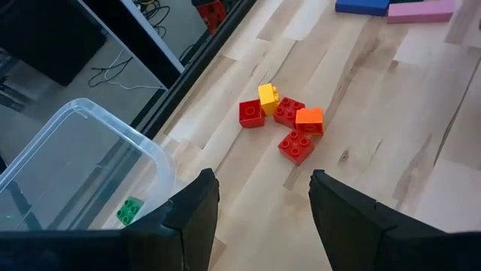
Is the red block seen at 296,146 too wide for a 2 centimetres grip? yep
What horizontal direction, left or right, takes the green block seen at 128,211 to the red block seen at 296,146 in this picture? right
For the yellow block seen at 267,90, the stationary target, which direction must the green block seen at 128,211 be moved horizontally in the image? right
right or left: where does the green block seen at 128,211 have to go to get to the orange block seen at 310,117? right
